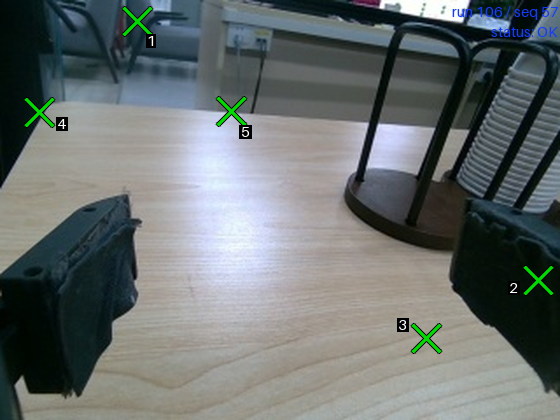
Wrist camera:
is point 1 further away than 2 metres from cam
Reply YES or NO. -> YES.
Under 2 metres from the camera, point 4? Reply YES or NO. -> YES.
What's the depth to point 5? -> 1.542 metres.
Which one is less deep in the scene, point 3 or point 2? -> Point 2.
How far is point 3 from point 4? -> 1.349 metres.
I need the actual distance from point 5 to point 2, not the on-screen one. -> 1.544 metres.
